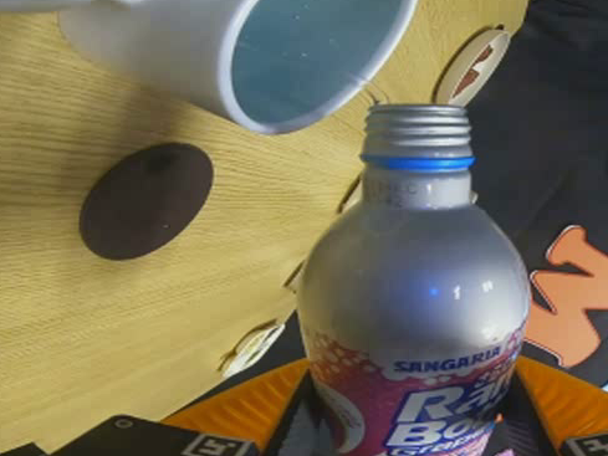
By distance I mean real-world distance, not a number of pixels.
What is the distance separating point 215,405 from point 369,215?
8.4 centimetres

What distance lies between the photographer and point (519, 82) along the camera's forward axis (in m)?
0.714

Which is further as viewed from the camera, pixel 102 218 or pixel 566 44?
pixel 566 44

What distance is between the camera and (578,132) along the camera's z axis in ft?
2.210

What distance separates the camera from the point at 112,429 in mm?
84

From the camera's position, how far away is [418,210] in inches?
3.79

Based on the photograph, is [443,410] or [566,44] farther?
[566,44]

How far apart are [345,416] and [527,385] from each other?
0.198 ft

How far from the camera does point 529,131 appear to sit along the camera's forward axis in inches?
28.28

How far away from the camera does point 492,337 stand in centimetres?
9.0

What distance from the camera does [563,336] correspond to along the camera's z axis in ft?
2.374

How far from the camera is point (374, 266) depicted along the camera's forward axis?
94 millimetres

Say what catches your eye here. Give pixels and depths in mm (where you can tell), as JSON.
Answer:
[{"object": "cup", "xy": [253, 20]}, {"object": "bottle", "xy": [414, 312], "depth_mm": 89}, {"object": "coaster", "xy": [146, 200], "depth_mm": 253}]

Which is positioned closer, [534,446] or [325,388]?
[534,446]

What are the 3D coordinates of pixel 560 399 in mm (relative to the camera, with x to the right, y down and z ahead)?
(73, 62, 92)

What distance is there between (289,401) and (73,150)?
0.170 metres

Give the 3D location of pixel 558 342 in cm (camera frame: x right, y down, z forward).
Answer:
(54.9, 30.9, 72.8)

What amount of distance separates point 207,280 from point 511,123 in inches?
27.57
